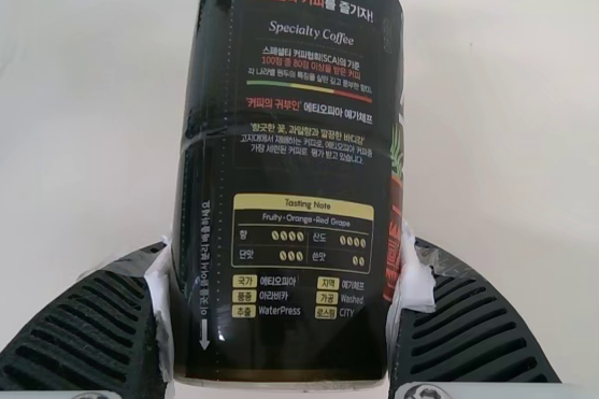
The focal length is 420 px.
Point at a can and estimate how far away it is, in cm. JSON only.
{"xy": [287, 231], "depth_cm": 9.2}
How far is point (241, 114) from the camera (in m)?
0.10
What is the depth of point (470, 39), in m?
0.25
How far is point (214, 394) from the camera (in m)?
0.19
